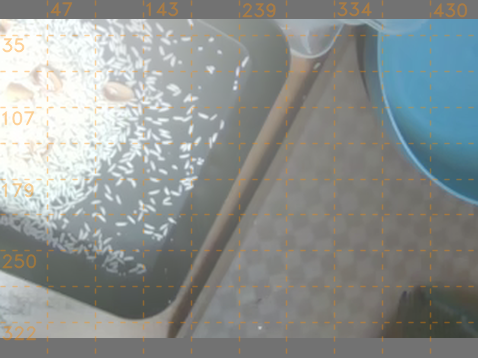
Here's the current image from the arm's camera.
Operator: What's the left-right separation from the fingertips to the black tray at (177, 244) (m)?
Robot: 0.009 m to the left
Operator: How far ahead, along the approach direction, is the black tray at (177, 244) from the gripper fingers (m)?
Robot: approximately 0.173 m
